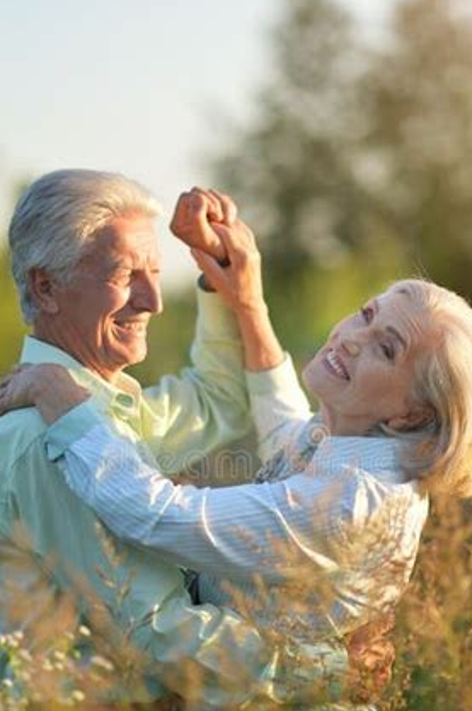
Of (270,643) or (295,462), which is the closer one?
(270,643)

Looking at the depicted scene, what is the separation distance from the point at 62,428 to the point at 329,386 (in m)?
0.59

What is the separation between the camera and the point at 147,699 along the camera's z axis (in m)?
3.06

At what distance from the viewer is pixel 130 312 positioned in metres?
3.53

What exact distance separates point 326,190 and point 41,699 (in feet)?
89.1

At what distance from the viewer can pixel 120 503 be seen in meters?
2.91

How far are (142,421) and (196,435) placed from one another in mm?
307

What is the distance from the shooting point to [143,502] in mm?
2894

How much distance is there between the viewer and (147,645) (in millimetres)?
3018

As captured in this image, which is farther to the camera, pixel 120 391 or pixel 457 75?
pixel 457 75

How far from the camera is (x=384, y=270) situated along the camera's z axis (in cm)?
2122

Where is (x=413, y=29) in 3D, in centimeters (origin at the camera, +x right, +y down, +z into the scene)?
(346, -633, 2956)

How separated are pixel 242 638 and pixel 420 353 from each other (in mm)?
704

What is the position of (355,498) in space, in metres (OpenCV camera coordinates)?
(0.24, 0.29, 2.98)

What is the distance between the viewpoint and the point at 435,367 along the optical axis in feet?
10.2

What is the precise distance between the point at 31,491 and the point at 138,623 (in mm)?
369

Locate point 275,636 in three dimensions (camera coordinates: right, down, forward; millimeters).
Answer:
(68, 489, 2575)

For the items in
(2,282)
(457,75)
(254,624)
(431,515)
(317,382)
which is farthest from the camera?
(457,75)

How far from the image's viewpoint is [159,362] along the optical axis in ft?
38.6

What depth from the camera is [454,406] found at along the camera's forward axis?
311cm

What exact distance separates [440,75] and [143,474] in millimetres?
27429

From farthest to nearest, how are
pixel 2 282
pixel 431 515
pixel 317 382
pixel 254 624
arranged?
1. pixel 2 282
2. pixel 431 515
3. pixel 317 382
4. pixel 254 624

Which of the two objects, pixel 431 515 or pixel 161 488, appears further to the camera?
pixel 431 515
